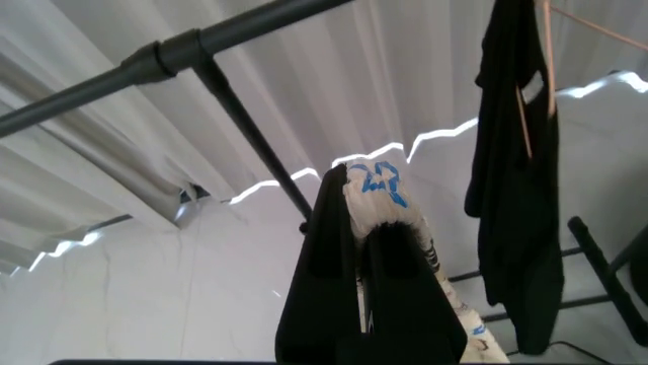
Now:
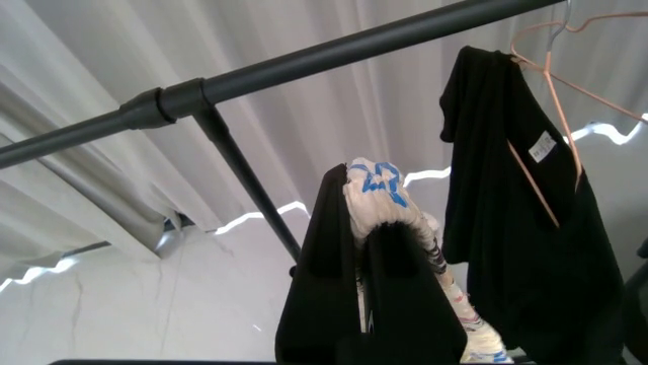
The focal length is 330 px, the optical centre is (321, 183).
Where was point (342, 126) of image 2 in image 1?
[349, 87]
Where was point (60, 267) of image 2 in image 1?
[87, 240]
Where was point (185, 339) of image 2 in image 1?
[208, 302]
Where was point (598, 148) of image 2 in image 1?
[621, 97]
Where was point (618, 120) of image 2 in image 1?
[640, 66]
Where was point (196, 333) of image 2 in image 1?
[218, 296]
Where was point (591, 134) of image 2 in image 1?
[613, 83]
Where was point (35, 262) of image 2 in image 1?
[64, 236]
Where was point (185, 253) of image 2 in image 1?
[203, 223]
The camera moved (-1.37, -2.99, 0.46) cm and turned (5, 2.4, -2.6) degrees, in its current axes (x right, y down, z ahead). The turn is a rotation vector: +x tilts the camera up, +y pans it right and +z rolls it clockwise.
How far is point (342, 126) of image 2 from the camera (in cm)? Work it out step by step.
In image 1: (349, 87)
Lens distortion: small
With the camera's turn undone = (349, 87) rotated by (-5, -2.4, 2.6) degrees = (338, 119)
Disparity in y = 119 - 126 = -7 px, too small to triangulate
Depth by eye: about 129.8 cm
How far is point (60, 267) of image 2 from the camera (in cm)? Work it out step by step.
In image 1: (87, 240)
Lens distortion: small
With the camera's turn undone = (87, 240) rotated by (-5, -2.4, 2.6) degrees = (58, 261)
Disparity in y = 261 - 267 = -6 px, too small to triangulate
Depth by eye: about 180.1 cm
